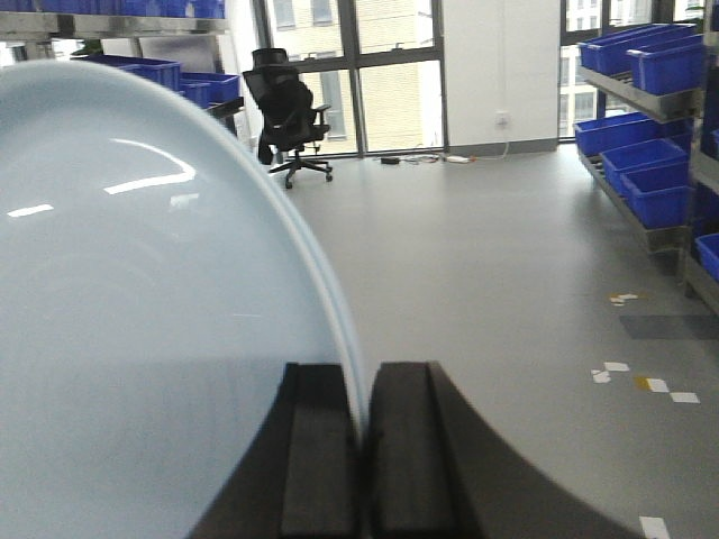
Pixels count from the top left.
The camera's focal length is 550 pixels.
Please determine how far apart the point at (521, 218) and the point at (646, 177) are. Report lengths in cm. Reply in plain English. 78 cm or so.
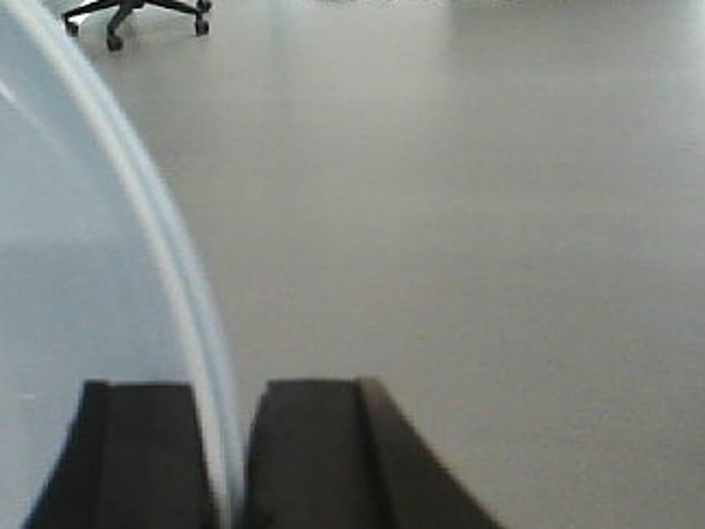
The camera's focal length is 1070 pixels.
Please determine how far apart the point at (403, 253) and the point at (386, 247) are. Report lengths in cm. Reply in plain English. 5 cm or so.
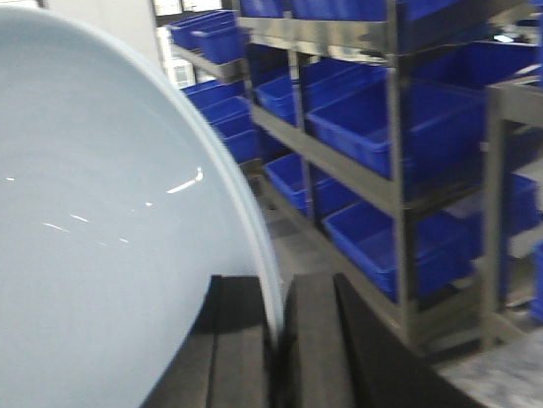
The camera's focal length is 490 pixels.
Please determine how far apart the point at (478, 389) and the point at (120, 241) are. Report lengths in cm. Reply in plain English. 32 cm or so.
